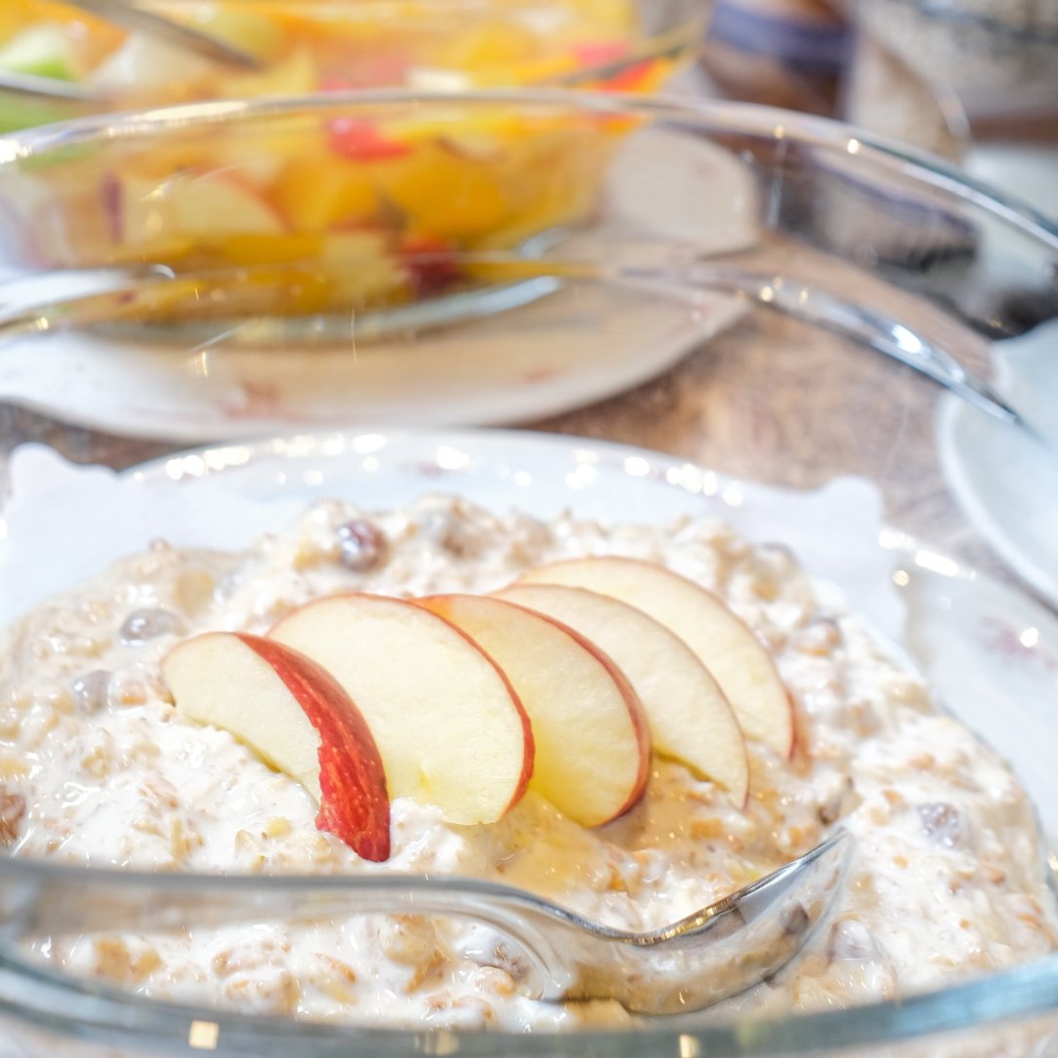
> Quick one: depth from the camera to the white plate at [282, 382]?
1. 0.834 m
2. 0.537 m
2. 0.537 m
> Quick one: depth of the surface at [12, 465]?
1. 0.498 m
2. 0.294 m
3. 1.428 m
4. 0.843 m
1. 0.498 m
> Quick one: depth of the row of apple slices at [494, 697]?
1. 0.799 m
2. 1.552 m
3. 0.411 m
3. 0.411 m
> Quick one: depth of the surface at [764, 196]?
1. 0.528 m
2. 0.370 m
1. 0.528 m
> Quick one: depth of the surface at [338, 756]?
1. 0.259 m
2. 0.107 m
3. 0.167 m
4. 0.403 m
4. 0.403 m
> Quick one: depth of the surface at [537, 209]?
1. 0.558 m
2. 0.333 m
1. 0.558 m
